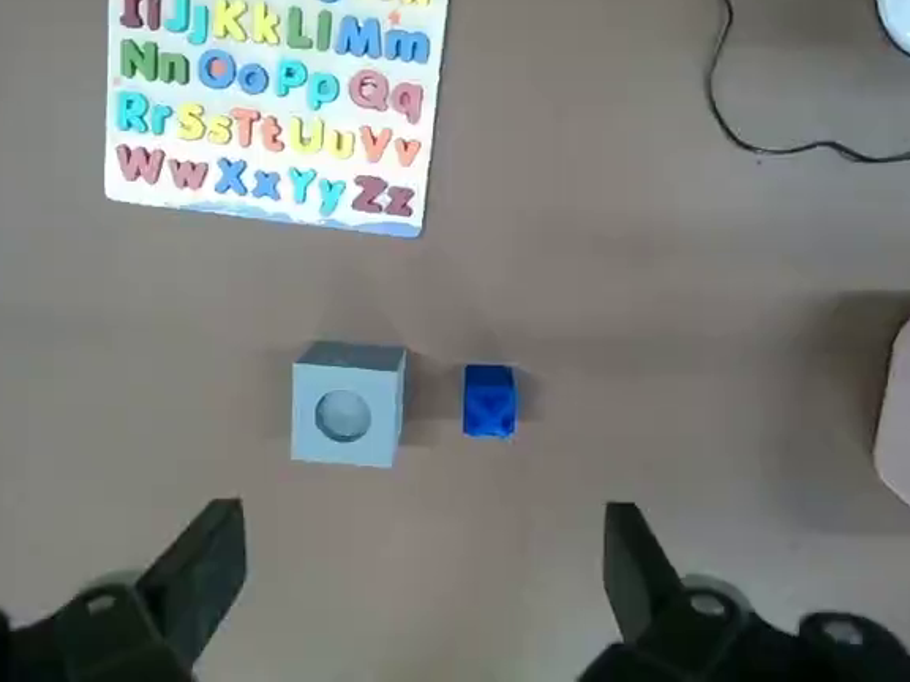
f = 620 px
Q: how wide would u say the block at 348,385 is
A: Probably around 3.7 in.
